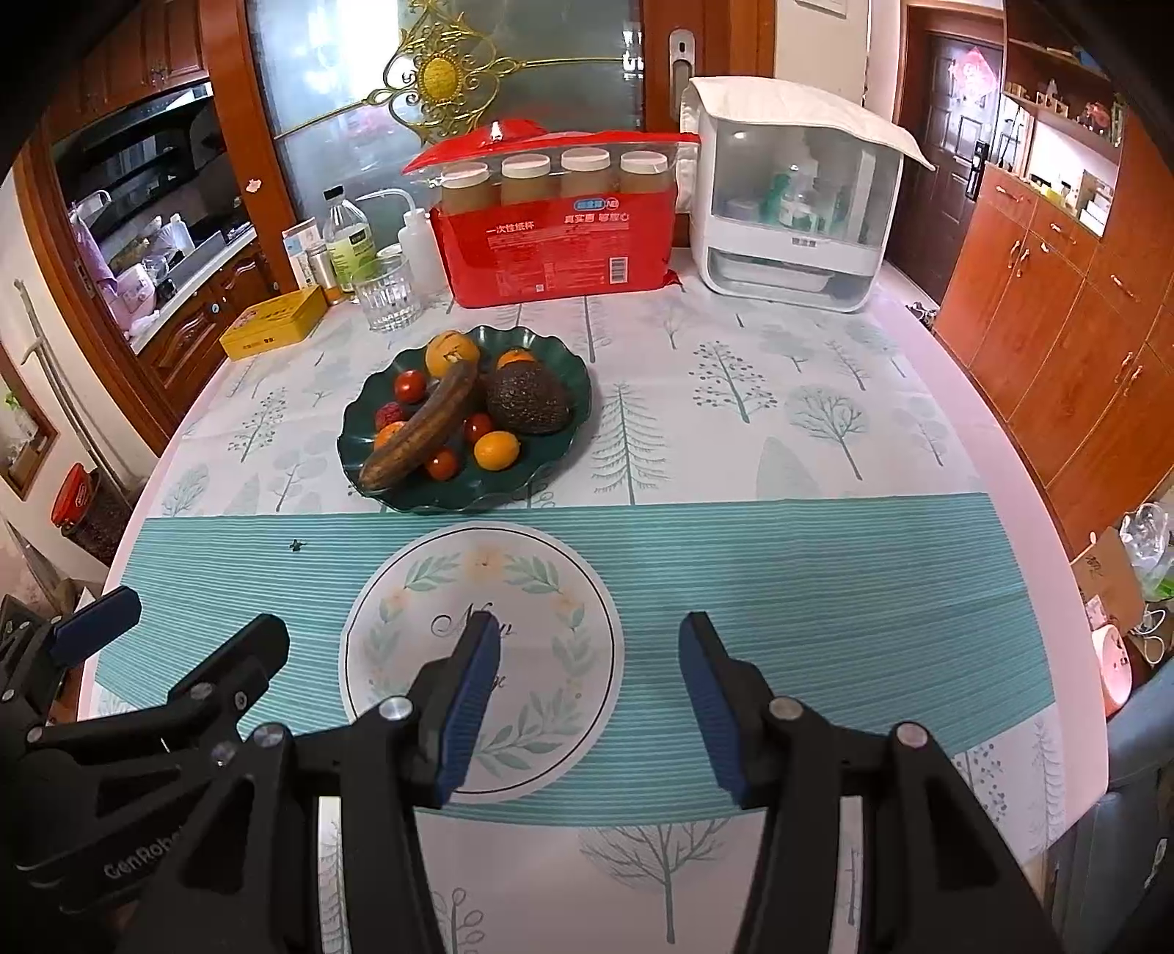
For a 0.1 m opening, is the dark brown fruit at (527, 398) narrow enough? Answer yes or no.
yes
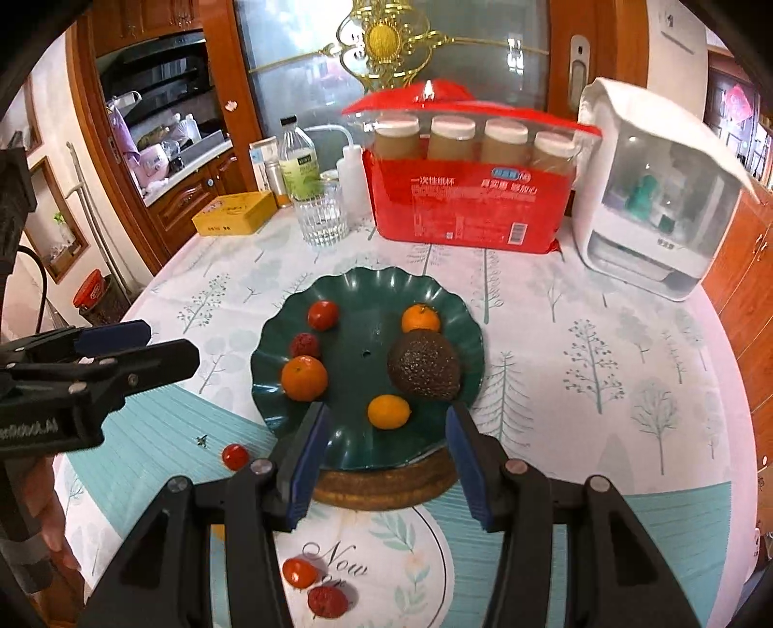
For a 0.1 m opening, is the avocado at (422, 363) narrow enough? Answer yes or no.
yes
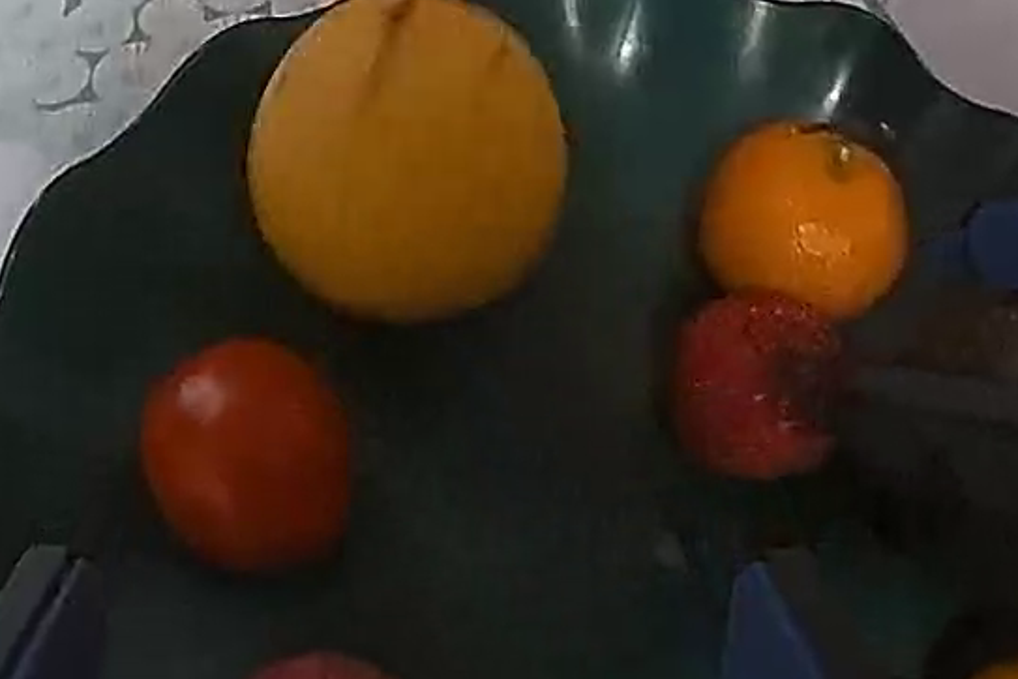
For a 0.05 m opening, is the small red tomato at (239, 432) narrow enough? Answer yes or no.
yes
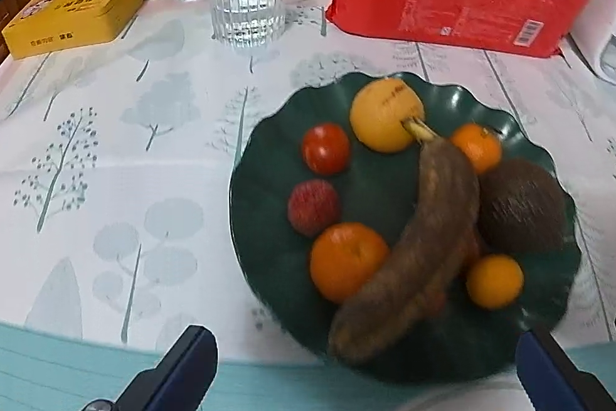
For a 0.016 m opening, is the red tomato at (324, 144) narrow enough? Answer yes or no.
no
